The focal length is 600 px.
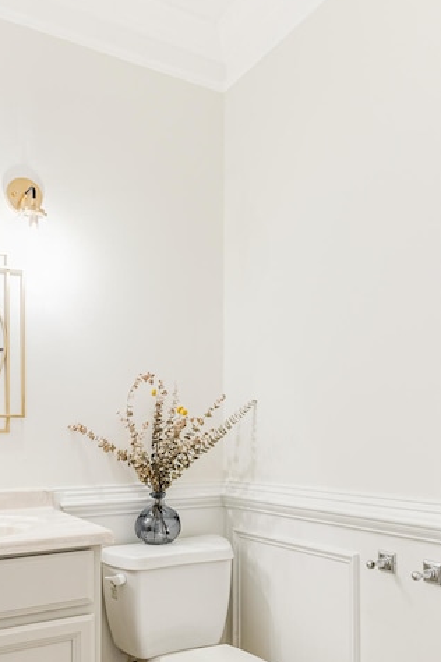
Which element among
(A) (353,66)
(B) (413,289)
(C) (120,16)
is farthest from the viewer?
(C) (120,16)

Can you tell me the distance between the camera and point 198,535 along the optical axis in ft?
6.97

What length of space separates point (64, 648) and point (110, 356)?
102cm

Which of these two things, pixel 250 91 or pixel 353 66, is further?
pixel 250 91

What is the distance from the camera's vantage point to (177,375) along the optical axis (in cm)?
223

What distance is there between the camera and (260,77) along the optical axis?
2348 millimetres

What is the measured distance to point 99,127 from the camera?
2.24m

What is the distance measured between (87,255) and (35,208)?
0.73ft

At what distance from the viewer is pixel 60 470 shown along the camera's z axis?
1.94 m

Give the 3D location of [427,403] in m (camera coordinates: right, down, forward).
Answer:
(0.52, 0.19, 1.54)

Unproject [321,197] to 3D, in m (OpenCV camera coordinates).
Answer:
(0.31, -0.39, 1.99)

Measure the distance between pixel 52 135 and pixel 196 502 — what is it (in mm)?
1351

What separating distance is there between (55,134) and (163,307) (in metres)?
0.66

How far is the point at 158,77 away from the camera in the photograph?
2394 mm

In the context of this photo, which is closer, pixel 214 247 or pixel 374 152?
pixel 374 152

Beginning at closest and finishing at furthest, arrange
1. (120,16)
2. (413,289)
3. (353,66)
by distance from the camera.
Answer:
(413,289)
(353,66)
(120,16)

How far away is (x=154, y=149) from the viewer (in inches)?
91.9

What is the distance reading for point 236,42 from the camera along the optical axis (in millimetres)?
2444

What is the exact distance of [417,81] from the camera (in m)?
1.71

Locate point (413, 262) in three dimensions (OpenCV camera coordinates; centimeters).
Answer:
(49, -16, 164)

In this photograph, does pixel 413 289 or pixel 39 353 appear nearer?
pixel 413 289

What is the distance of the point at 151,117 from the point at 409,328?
1278 millimetres

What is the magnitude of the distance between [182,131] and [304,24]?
21.2 inches
